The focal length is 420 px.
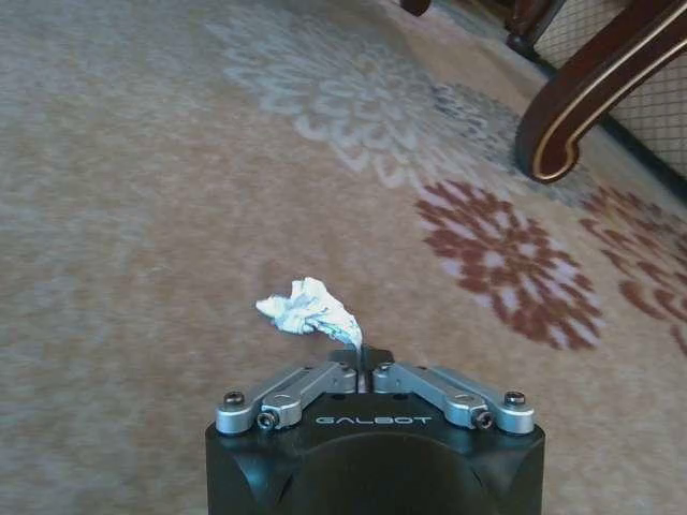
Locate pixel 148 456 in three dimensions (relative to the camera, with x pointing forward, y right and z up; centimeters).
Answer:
(18.4, -8.5, -8.7)

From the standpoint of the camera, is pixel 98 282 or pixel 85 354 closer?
pixel 85 354

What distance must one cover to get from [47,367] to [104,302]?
0.042 m

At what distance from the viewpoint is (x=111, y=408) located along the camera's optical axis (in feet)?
0.621

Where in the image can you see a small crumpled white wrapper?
[308, 309]

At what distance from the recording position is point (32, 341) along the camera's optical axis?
195 millimetres

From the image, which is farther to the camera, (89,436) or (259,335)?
(259,335)

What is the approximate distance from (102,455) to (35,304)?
0.085 m

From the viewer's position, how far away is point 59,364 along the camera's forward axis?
0.633ft

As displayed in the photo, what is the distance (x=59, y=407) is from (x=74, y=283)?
6.8cm

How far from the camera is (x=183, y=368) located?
8.48 inches

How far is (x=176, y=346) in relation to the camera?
8.72 inches

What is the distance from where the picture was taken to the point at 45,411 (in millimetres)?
179

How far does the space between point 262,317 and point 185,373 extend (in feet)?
0.161

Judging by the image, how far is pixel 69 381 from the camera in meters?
0.190

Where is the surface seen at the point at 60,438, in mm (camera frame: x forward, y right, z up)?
(175, -118, -75)

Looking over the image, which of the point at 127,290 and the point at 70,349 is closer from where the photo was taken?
the point at 70,349

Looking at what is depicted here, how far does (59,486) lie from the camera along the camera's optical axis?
0.537 ft
